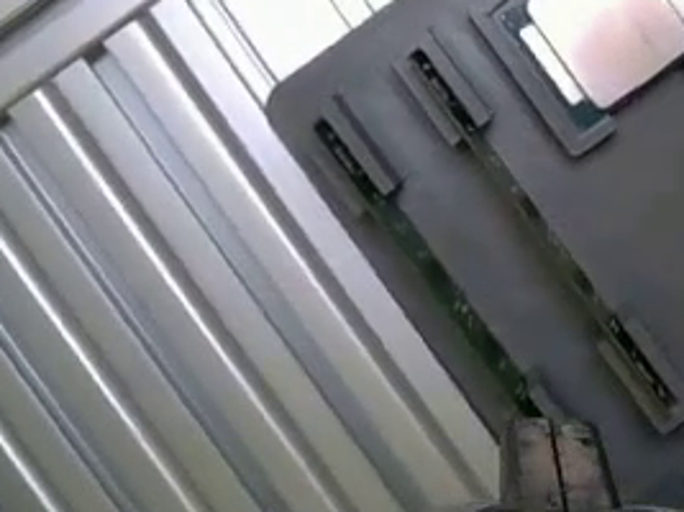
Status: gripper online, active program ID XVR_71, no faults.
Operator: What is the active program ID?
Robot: XVR_71
Operator: Determine the distance from the ram located at 495,270 to the point located at 603,26. Answer in a sentence.
Robot: The ram located at 495,270 and the point located at 603,26 sit about 8.6 cm from each other.
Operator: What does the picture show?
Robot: A tilted close-up shows a ridged silvery surface beside a dark grey panel holding two long, thin green strips in slots, with gripper jaws at the bottom edge.
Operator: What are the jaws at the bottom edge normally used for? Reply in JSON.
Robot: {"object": "gripper jaws", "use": "grasping and holding objects"}
Operator: Estimate the distance between the camera and the ram located at 495,270. Answer in a sentence.
Robot: From the viewpoint of this photo, the ram located at 495,270 is 32.8 cm away.
Operator: Compared with the spot at 208,244, is the spot at 439,65 closer to the camera?
Robot: yes
Operator: Next: the spot at 290,416 or the point located at 603,26, which is closer to the camera? Answer in a sentence.
Robot: Depth-wise, of the spot at 290,416 and the point located at 603,26, the nearer is the point located at 603,26.
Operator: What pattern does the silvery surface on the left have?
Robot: Parallel raised ridges
